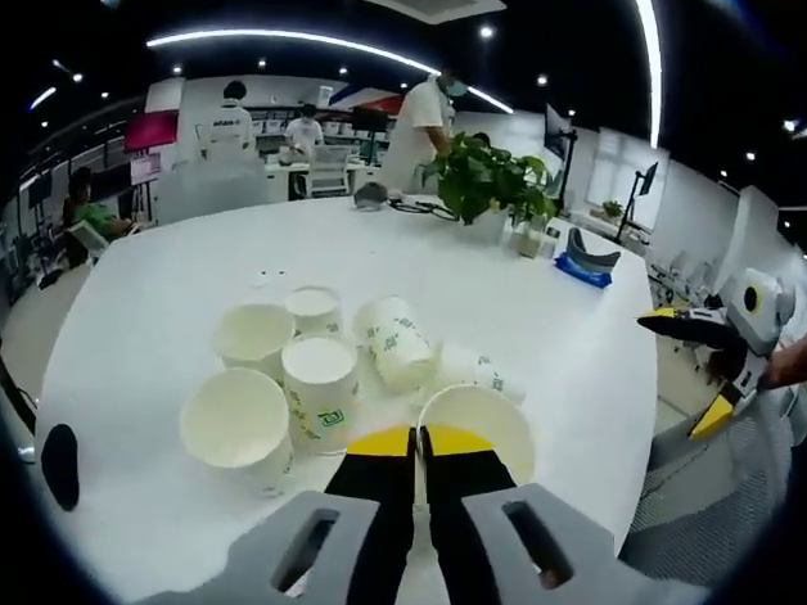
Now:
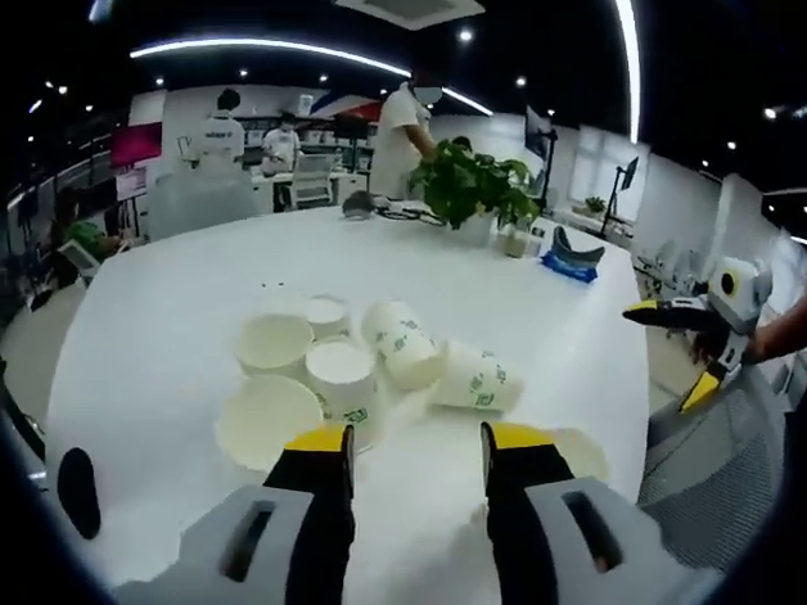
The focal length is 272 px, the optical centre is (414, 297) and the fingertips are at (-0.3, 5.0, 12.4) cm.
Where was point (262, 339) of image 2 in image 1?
[240, 330]
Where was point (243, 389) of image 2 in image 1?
[207, 382]
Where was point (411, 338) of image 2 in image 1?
[404, 337]
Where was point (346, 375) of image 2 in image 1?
[322, 374]
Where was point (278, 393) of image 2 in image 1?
[247, 388]
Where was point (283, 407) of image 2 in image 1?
[251, 405]
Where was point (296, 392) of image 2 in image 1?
[266, 388]
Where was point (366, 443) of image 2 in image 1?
[341, 448]
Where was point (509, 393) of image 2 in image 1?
[504, 404]
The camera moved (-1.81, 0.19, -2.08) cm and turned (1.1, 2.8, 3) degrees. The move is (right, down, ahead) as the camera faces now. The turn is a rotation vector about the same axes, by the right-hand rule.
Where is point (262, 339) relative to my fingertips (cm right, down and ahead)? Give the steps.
Match in image 1: (240, 330)
Lens distortion: too large to triangulate
Estimated depth ≈ 20.3 cm
Right of the camera ≈ -12.9 cm
Down from the camera ≈ 3.6 cm
Offset = (right, down, depth) − fingertips = (-12.9, 3.6, 20.3) − (-0.3, 5.0, 12.4) = (-12.6, -1.4, 7.9) cm
If I closed now, would that point be between the fingertips? no
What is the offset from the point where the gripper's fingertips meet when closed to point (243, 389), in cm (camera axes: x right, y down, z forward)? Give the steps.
Match in image 1: (207, 382)
Lens distortion: too large to triangulate
Estimated depth ≈ 15.1 cm
Right of the camera ≈ -11.7 cm
Down from the camera ≈ 6.3 cm
Offset = (right, down, depth) − fingertips = (-11.7, 6.3, 15.1) − (-0.3, 5.0, 12.4) = (-11.4, 1.3, 2.7) cm
If I closed now, would that point be between the fingertips? no
